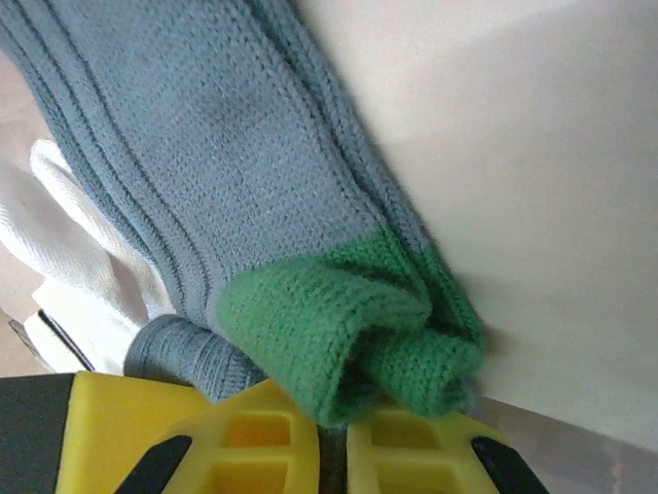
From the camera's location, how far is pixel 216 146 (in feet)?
0.277

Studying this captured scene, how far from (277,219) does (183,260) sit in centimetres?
4.7

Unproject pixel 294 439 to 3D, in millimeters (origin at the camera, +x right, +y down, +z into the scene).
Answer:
(-5, 30, 63)

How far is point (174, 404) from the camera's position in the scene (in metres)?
0.102

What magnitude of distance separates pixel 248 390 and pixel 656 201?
0.235ft

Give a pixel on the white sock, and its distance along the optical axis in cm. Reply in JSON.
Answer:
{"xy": [72, 257], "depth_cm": 14.9}

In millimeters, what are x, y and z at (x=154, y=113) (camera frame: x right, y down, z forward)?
(-39, -30, 92)

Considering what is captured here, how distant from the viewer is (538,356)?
0.065m

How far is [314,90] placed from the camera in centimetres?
6.5

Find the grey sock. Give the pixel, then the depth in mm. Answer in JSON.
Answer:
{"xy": [206, 134], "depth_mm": 84}

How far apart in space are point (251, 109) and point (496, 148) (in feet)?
0.142

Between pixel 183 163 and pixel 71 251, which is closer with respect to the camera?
pixel 183 163

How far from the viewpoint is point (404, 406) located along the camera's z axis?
68mm

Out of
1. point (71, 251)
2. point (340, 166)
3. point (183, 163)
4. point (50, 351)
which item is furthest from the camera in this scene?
point (50, 351)

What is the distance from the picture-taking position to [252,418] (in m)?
0.072

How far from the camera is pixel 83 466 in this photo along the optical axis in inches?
3.42

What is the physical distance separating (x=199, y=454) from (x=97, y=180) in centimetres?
9.6

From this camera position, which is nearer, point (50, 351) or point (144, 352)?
point (144, 352)

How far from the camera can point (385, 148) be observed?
0.063 meters
